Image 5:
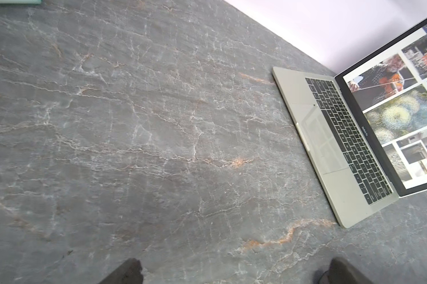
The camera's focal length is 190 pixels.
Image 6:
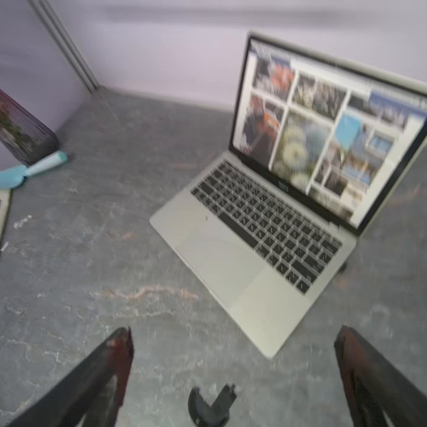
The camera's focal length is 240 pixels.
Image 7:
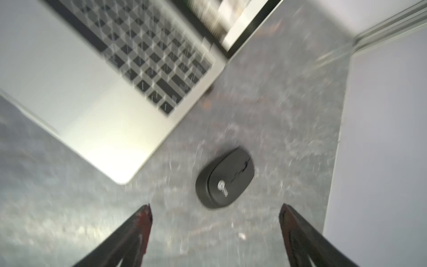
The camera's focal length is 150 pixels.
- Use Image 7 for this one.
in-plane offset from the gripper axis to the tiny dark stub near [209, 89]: 1.0cm left, 3.6cm up
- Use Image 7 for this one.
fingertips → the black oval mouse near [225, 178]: 11.4cm
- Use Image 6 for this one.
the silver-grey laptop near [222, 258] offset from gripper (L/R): 1.9cm left
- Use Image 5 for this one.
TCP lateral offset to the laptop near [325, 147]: 17.9cm right
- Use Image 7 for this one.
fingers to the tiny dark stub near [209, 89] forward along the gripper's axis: 17.2cm
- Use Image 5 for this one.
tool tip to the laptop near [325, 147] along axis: 27.2cm
